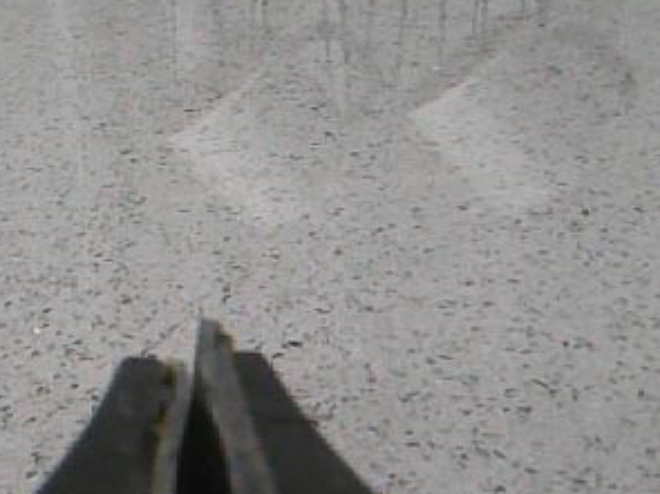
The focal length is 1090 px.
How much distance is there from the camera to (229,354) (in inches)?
4.74

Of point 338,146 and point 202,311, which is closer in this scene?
point 202,311

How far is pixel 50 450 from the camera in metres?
0.227

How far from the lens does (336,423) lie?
9.28 inches

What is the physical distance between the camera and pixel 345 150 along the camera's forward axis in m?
0.354

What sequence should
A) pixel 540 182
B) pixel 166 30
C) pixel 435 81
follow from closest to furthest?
pixel 540 182, pixel 435 81, pixel 166 30

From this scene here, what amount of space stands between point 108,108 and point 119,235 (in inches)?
3.77

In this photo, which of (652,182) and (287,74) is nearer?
(652,182)

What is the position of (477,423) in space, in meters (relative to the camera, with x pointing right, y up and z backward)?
(0.030, -0.036, -0.237)

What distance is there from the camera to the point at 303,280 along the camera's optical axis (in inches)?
11.16

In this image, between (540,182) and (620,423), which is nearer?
(620,423)

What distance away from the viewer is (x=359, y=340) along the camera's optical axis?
262 mm

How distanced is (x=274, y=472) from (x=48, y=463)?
0.143 metres

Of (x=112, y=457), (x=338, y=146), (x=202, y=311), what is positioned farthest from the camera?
(x=338, y=146)

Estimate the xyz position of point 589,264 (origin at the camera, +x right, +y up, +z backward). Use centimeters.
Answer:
(6.5, -0.4, -29.3)

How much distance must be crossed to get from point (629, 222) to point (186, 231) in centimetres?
12.0

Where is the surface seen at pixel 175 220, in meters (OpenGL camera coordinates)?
(-0.044, 0.008, -0.312)

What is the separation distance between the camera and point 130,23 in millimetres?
469

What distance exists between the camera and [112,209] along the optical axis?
1.046 feet

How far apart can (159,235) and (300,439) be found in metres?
0.210

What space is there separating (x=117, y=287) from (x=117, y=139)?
95 millimetres

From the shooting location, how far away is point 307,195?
0.325 m

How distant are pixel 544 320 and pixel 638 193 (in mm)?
76
